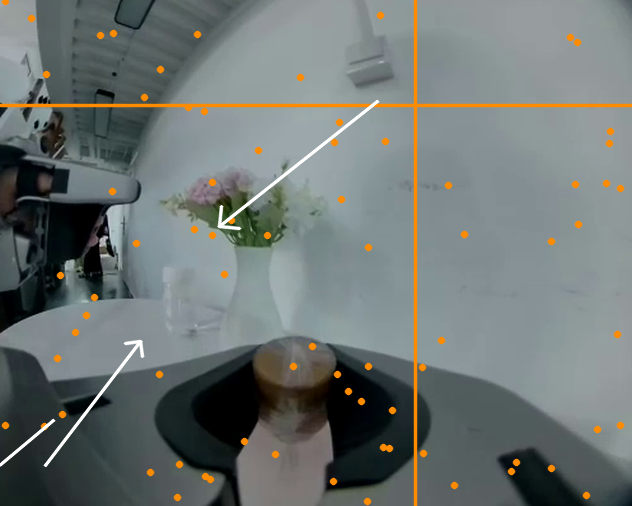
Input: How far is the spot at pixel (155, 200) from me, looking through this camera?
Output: 1.106 m
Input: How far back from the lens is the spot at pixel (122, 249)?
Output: 2.706 m
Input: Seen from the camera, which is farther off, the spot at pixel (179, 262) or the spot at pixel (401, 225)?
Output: the spot at pixel (179, 262)
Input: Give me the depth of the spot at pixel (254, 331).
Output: 0.261 m
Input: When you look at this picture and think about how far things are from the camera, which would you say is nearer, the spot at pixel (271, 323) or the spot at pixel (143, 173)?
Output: the spot at pixel (271, 323)
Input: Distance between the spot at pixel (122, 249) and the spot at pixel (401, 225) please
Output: 4.628 m
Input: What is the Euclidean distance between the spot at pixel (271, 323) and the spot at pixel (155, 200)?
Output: 1.474 m
